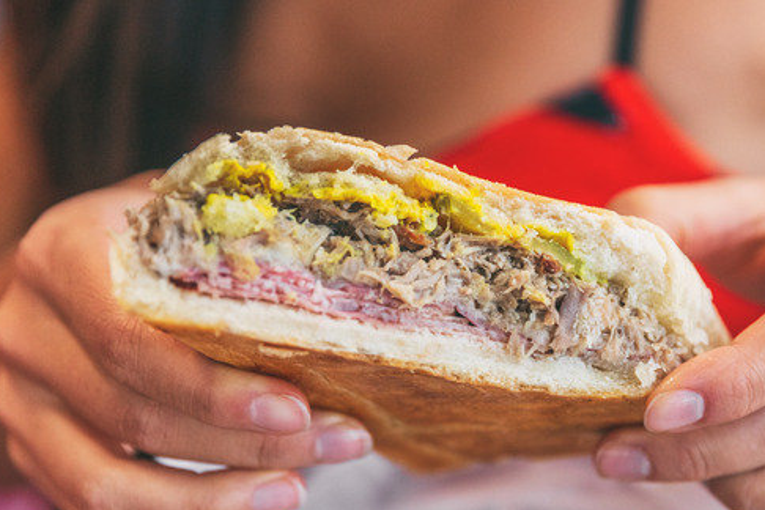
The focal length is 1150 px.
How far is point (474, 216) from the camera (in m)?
0.269
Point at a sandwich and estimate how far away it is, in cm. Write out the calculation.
Pixel: (414, 293)
Opposite edges: (121, 232), (726, 340)
Size in pixels = √((726 - 121)² + (340 - 232)²) = 615 px
Physical size ≈ 14.5 cm
Depth = focal length × physical size / size in pixels = 1150 × 14.5 / 615 = 27.1 cm
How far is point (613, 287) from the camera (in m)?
0.284
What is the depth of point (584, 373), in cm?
28.5
